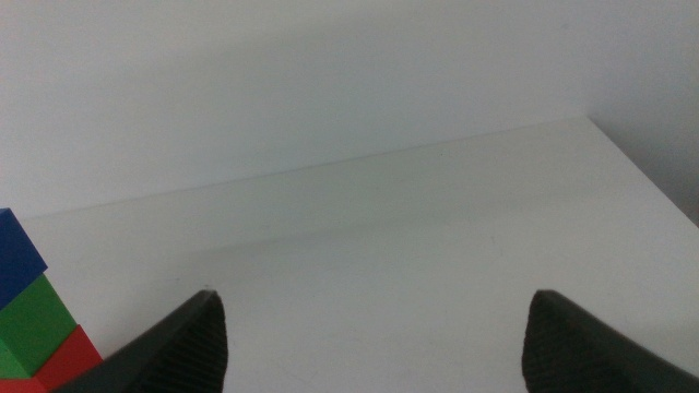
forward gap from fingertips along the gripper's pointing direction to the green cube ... 7.2 inches
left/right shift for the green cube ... 8.6 inches to the left
